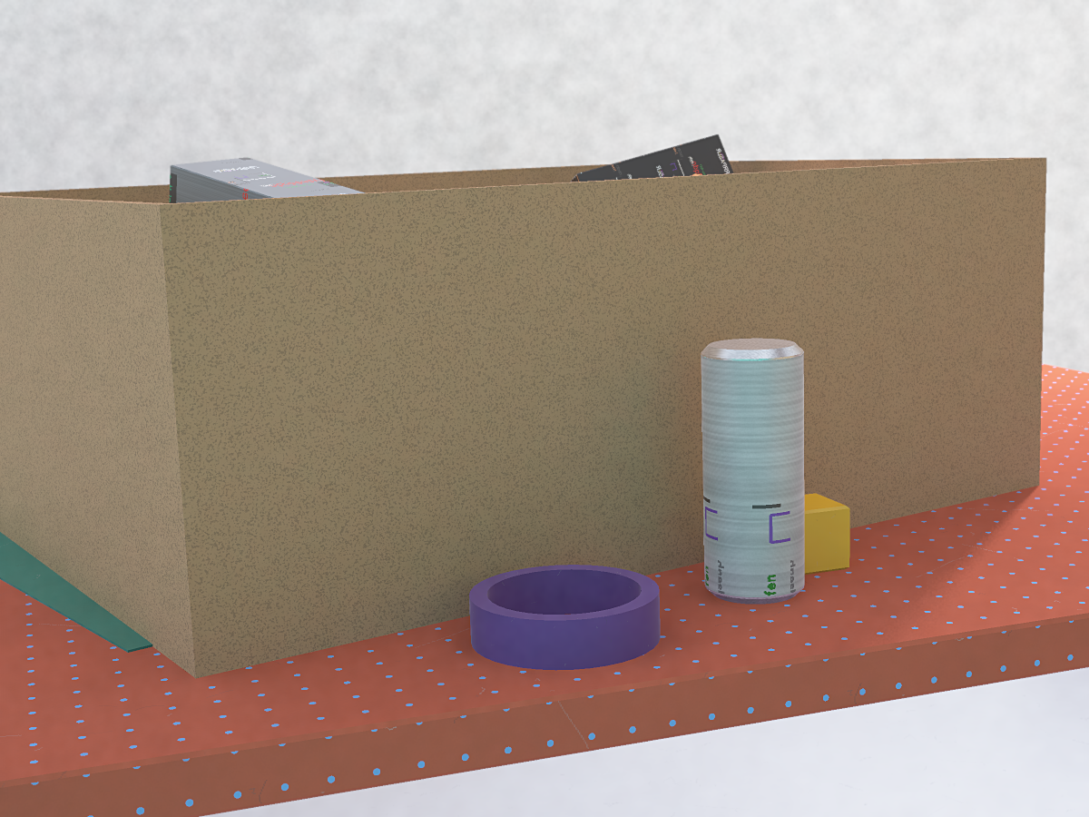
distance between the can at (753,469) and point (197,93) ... 3.09 m
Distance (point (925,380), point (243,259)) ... 0.46 m
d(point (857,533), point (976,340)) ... 0.16 m
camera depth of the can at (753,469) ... 0.78 m
